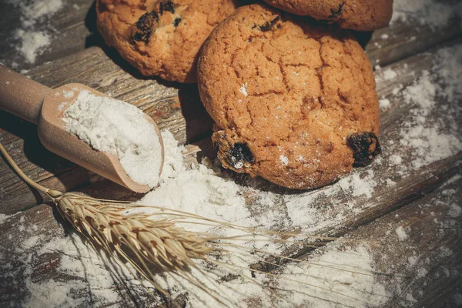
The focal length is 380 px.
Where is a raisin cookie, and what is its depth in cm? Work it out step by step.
Position in the image: (289, 97)
Edge pixels: (213, 31), (366, 165)
Span in the image = sqrt((366 - 213)**2 + (165 - 31)**2) = 203 px
True span ~ 7.3 cm
Depth = focal length * true span / span in the image = 380 * 7.3 / 203 = 13.7 cm
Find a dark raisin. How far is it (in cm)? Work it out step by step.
Position in the image: (363, 148)
Edge pixels: (363, 166), (364, 132)
Span in the image = sqrt((364 - 363)**2 + (166 - 132)**2) = 34 px
True span ~ 1.2 cm
Depth = focal length * true span / span in the image = 380 * 1.2 / 34 = 13.4 cm
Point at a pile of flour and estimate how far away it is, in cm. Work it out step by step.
Position in the image: (117, 134)
Edge pixels: (75, 100), (160, 169)
Span in the image = sqrt((160 - 75)**2 + (169 - 100)**2) = 109 px
True span ~ 3.8 cm
Depth = focal length * true span / span in the image = 380 * 3.8 / 109 = 13.2 cm
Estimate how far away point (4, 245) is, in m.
0.143
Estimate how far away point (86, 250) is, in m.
0.143
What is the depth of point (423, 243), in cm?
15.2
